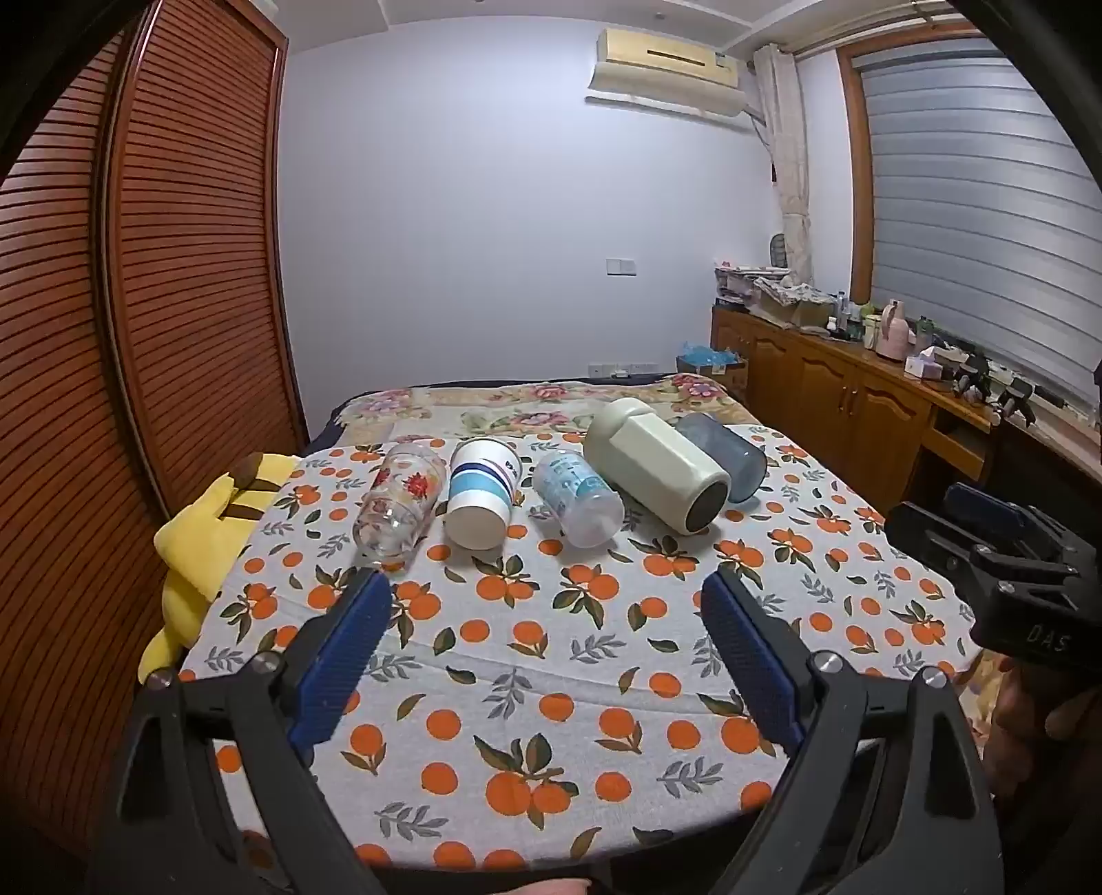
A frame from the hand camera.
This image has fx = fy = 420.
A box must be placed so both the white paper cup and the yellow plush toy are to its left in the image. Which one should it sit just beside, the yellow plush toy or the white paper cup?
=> the white paper cup
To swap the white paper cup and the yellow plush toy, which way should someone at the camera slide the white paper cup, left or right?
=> left
